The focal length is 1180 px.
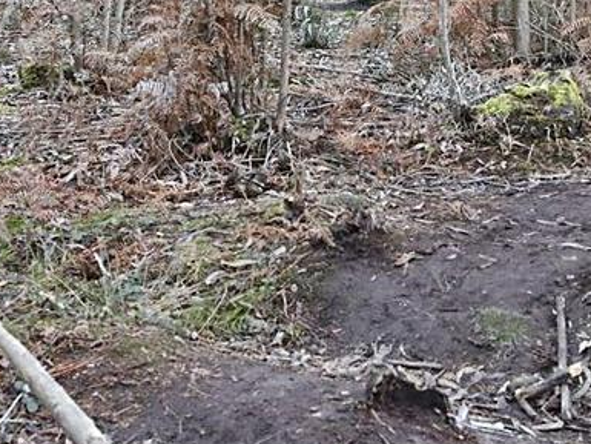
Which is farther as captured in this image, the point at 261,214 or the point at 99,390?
the point at 261,214

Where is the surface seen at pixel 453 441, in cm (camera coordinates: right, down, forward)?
(58, 80, 423)

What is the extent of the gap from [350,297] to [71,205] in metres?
1.86

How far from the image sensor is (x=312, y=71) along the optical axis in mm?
10301

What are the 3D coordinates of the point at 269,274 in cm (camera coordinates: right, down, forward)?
(-12, 26, 585)

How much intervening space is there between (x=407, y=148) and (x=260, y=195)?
1.49m

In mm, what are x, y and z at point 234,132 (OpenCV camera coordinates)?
(-378, -563, 7641)

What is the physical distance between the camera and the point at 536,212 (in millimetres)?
6739

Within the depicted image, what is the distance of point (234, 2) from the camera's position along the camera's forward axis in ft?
24.5

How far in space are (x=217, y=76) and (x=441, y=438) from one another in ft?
12.8

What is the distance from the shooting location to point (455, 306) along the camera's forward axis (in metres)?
5.57

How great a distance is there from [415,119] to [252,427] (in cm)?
488

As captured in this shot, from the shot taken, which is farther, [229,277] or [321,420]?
[229,277]

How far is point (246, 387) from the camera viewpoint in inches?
176

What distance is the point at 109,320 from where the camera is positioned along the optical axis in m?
5.20

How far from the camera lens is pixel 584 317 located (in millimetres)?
5310

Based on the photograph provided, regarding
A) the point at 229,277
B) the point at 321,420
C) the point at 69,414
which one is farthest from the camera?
the point at 229,277

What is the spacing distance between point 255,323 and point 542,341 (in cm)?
133

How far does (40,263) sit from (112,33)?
4.90m

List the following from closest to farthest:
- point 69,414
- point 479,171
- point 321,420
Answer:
point 69,414
point 321,420
point 479,171

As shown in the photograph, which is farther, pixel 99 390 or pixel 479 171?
pixel 479 171

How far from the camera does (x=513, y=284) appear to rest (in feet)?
18.6

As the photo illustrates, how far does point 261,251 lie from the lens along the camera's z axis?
6114mm
